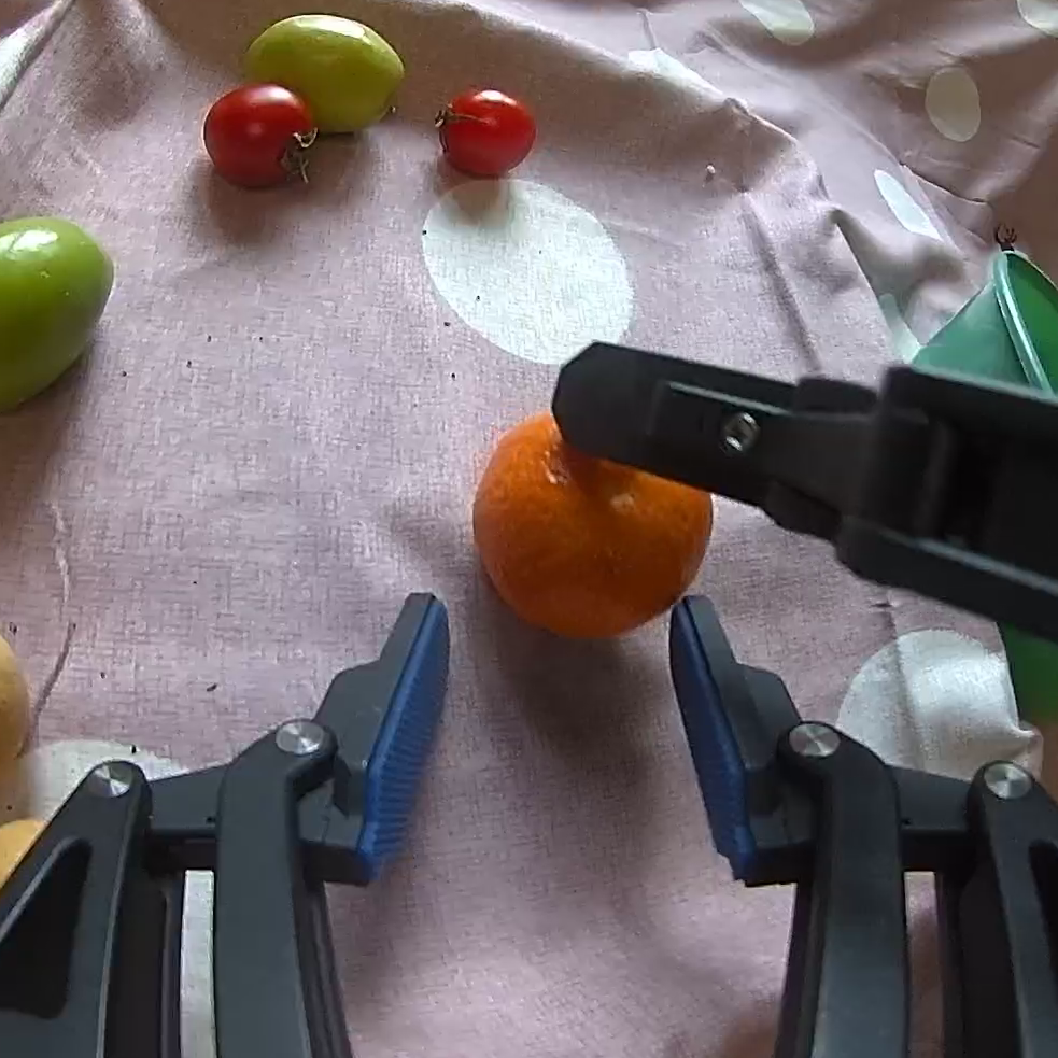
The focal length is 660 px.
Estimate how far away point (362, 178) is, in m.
0.169
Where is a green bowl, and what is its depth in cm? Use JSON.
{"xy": [1018, 328], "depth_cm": 16.9}
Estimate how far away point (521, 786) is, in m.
0.117
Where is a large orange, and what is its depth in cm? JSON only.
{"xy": [588, 548], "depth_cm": 10.6}
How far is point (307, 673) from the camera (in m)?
0.109
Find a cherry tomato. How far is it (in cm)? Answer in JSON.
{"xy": [487, 129], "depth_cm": 17.7}
